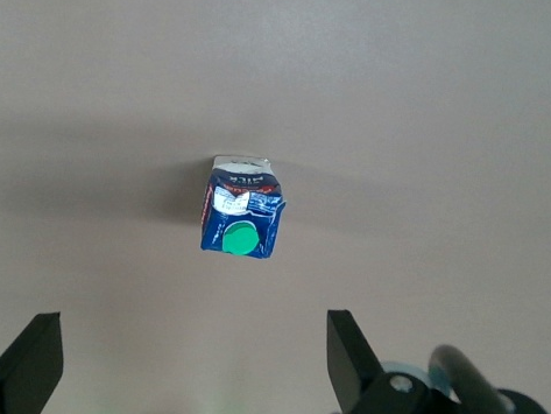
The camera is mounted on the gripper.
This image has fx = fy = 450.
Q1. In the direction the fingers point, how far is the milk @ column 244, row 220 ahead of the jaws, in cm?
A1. 25.2 centimetres

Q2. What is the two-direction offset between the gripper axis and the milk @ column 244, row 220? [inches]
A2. right by 1.2 inches; down by 1.2 inches

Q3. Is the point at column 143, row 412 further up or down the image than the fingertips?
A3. down

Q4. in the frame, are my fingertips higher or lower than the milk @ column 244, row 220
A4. lower

